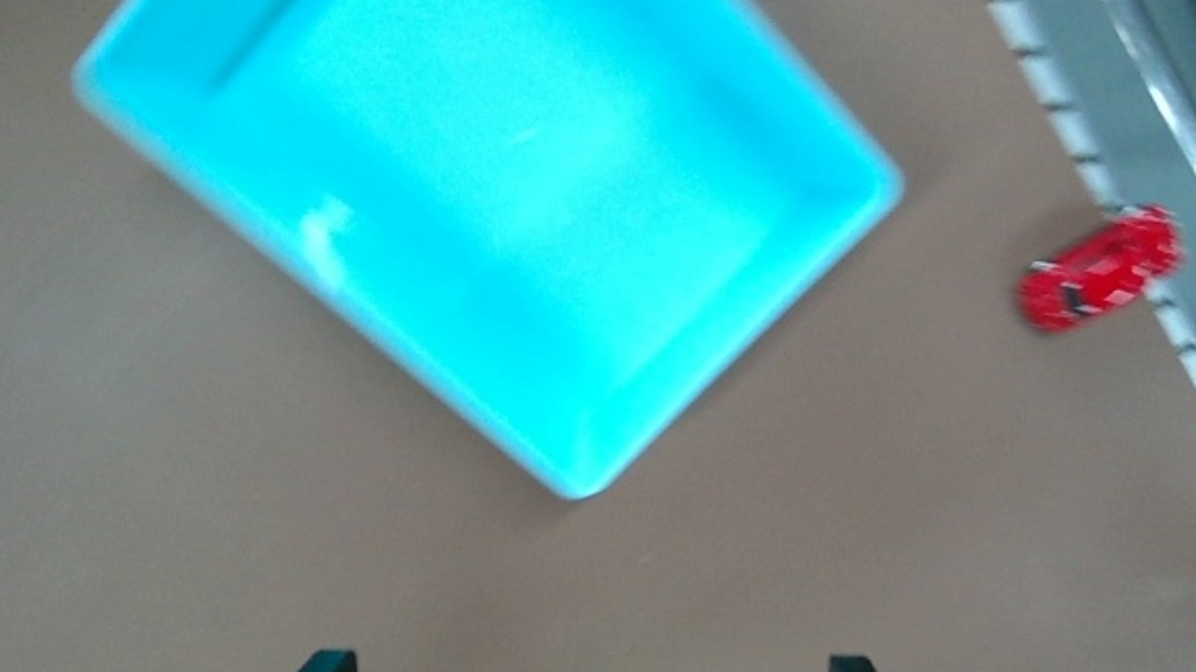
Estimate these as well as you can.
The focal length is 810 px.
### How long does the red beetle toy at column 1097, row 274 measure from end to end in centimetres? Roughly is fine. Return JSON.
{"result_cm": 11}

### Looking at the red beetle toy at column 1097, row 274, how wide is it in centimetres? Roughly is fine. Return JSON.
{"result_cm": 5}

### Depth to the blue box at column 494, row 108, please. Measure in centimetres. Roughly is fine. Return JSON.
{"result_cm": 48}

